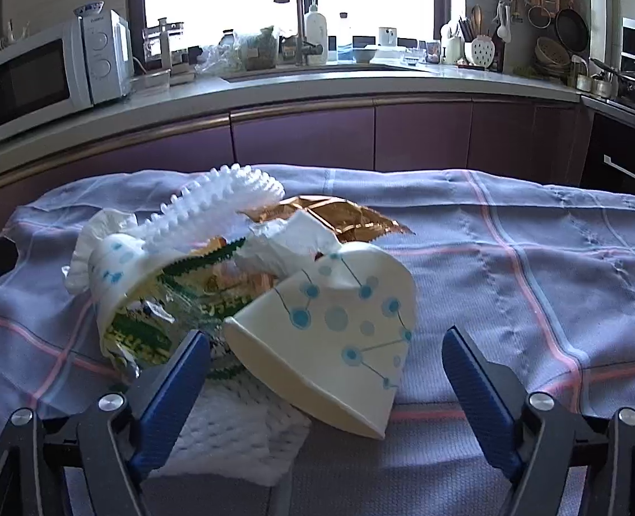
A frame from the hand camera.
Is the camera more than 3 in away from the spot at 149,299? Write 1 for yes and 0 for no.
1

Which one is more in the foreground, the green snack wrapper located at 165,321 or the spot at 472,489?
spot at 472,489

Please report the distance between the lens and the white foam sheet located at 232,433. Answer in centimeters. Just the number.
12.4

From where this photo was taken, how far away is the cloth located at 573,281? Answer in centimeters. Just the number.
22.3

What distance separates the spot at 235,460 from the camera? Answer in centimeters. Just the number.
11.7

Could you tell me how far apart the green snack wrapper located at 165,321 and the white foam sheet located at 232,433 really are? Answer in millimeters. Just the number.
65

